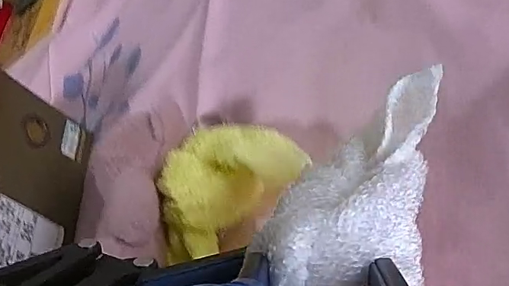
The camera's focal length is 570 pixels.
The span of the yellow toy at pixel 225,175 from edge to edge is 7 centimeters.
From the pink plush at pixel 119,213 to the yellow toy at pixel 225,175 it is 6 centimeters.
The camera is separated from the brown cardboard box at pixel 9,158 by 37 centimeters.
